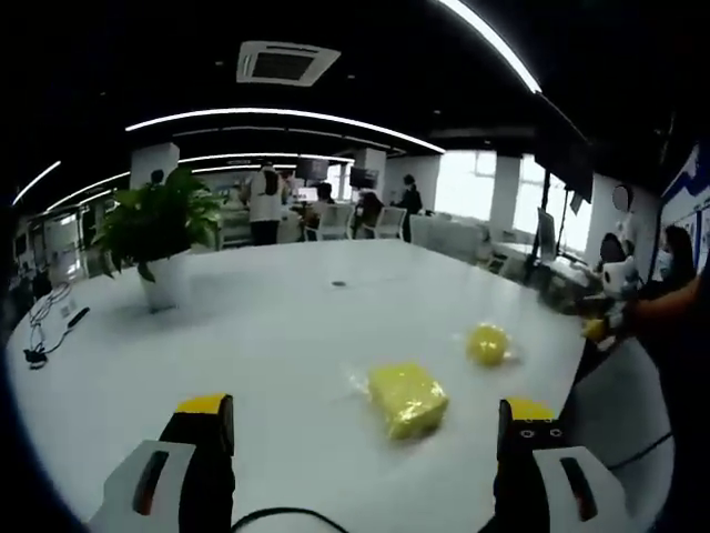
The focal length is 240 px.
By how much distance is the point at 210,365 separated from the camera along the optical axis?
0.288 m

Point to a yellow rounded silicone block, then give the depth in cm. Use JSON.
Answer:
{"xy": [487, 344], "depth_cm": 35.0}

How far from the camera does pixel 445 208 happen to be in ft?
17.118

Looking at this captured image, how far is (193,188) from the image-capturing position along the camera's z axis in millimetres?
409

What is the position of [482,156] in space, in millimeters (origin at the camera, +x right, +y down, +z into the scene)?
(2572, -2949, 4169)

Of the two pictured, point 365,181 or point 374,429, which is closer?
point 374,429

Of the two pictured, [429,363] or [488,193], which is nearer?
[429,363]

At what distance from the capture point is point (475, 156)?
4303 mm

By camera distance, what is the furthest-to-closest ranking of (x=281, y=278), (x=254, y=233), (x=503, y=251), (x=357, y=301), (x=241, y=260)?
(x=254, y=233) > (x=503, y=251) > (x=241, y=260) > (x=281, y=278) > (x=357, y=301)

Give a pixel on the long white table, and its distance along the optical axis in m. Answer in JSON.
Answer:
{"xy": [256, 333], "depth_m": 0.388}

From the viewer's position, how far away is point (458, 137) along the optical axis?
3.790m

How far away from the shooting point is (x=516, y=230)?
12.638 feet

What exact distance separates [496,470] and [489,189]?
5.289 m

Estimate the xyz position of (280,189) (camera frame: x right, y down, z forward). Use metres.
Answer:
(-1.014, -1.163, 2.454)

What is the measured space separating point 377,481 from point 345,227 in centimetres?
290.2

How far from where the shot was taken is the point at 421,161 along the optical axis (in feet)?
17.809

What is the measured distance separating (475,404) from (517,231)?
468.0 centimetres

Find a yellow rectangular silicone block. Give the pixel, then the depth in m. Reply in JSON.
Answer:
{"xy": [408, 400], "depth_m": 0.238}

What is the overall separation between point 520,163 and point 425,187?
2571 mm

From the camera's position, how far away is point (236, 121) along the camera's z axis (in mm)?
3390
